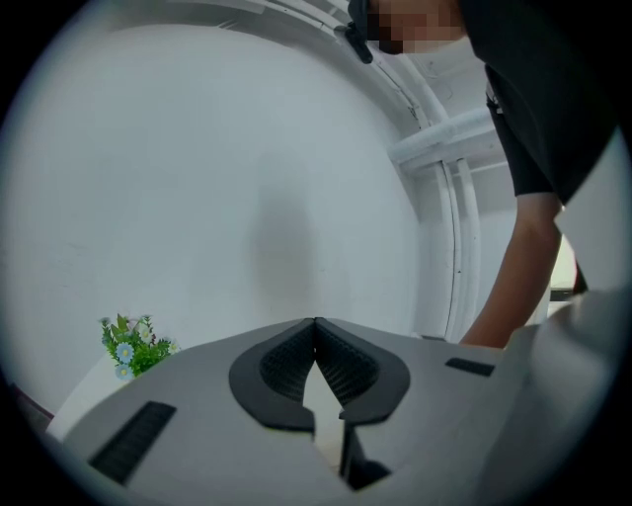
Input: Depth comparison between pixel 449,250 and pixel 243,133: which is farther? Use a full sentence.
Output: Of pixel 449,250 and pixel 243,133, the one with the larger depth is pixel 449,250.
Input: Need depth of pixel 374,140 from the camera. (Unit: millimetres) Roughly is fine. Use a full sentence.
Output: The depth of pixel 374,140 is 950 mm.
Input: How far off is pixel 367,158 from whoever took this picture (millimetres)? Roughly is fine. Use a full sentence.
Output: The range from the camera to pixel 367,158 is 866 mm.
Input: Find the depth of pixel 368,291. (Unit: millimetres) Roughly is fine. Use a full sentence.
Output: The camera sees pixel 368,291 at a depth of 789 mm.
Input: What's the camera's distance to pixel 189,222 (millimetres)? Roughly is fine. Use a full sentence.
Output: The camera sees pixel 189,222 at a depth of 360 mm.
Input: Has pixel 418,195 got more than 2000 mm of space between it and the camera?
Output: nope
